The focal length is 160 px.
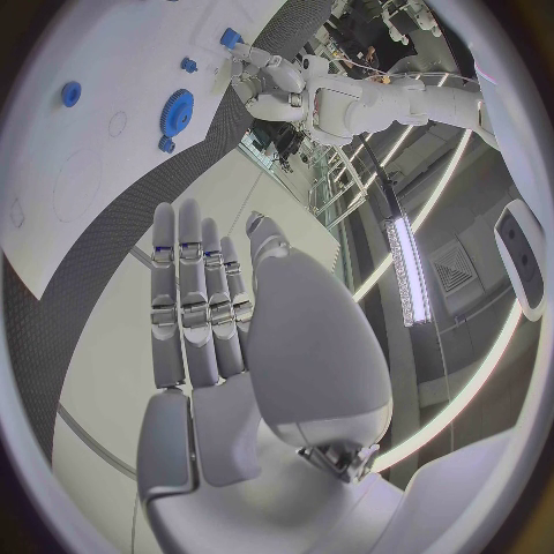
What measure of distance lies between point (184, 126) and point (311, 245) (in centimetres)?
110.0

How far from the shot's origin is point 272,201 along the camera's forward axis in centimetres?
102.5

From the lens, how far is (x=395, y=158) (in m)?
2.151

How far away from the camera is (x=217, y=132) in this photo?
33.8cm

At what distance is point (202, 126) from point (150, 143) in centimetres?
14.8

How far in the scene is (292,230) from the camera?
1.100m

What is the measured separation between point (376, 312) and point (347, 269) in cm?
61.9

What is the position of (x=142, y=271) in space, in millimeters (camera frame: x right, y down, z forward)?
(-574, -17, 550)

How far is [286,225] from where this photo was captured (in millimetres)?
1078

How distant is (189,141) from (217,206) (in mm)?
648

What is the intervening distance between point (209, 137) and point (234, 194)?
1.986ft

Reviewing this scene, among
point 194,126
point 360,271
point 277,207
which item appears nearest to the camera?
point 194,126

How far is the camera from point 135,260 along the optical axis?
530 mm

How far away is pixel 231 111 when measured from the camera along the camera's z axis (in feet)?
1.036

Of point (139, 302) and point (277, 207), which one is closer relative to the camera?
point (139, 302)

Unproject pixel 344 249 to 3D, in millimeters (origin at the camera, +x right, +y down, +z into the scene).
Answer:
(1080, -318, 2166)

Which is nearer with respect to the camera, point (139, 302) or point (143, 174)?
point (143, 174)

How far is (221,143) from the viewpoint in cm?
42.6

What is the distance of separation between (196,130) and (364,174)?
10.500ft

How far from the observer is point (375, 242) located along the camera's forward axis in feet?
6.558

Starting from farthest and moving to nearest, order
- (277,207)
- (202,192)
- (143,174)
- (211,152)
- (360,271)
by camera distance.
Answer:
(360,271) → (277,207) → (202,192) → (211,152) → (143,174)

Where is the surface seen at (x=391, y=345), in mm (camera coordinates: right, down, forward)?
(1399, 648, 1438)

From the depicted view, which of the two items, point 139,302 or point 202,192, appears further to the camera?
point 202,192
